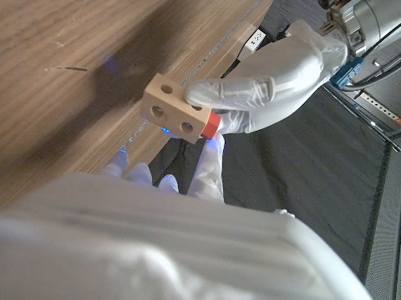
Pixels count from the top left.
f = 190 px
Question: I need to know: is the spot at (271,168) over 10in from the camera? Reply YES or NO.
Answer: YES.

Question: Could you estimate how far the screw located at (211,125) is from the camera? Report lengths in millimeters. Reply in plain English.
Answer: From the viewpoint of this photo, the screw located at (211,125) is 178mm away.

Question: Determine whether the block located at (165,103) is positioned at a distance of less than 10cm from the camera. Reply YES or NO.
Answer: NO.

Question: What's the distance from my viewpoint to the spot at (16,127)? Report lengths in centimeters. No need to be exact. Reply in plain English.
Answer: The spot at (16,127) appears at a camera distance of 13cm.

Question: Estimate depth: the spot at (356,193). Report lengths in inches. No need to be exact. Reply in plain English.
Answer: Along the camera's viewing axis, the spot at (356,193) is 32in out.

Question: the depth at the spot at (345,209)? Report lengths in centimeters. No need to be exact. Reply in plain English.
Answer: The spot at (345,209) appears at a camera distance of 76cm.

